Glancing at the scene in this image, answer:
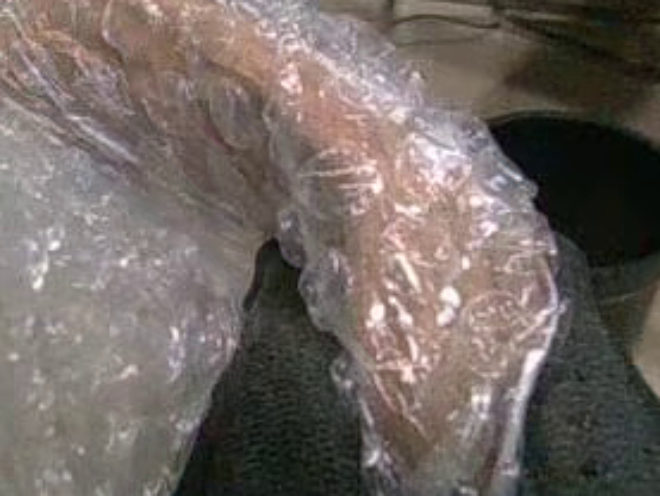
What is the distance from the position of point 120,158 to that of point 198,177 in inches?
0.45

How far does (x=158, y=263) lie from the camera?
0.356 feet

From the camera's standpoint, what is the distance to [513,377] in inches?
2.55

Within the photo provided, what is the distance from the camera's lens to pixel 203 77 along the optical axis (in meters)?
0.097

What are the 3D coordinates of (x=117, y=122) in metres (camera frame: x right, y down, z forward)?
(-0.023, -0.014, 0.107)

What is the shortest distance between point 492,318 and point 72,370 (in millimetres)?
58

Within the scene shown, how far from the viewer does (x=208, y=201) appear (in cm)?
10.4

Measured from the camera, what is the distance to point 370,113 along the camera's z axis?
0.274ft

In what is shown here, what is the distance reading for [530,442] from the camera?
0.204ft

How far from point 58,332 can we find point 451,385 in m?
0.059

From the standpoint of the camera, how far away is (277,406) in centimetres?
6.4

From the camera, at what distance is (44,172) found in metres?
0.111

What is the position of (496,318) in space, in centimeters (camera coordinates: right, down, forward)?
(1.2, 0.5, 6.8)

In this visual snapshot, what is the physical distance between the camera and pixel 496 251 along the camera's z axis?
7.2 centimetres

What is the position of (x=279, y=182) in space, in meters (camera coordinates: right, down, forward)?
(-0.005, -0.006, 0.089)

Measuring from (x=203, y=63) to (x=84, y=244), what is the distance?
0.027 meters
